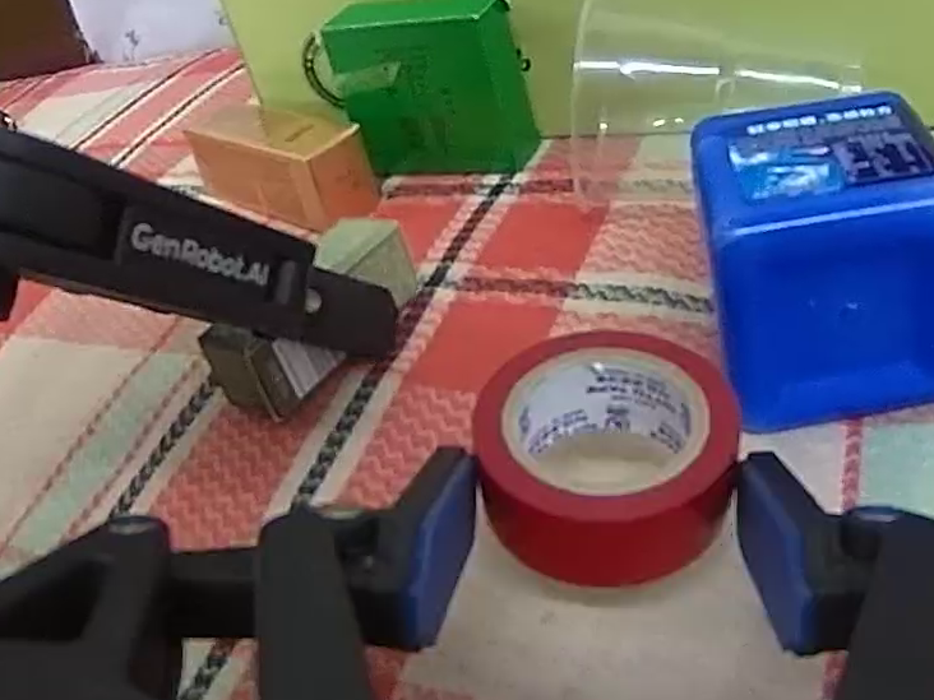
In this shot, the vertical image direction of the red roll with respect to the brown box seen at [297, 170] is down.
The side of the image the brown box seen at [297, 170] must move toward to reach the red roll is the right.
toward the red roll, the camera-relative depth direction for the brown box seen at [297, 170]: closer
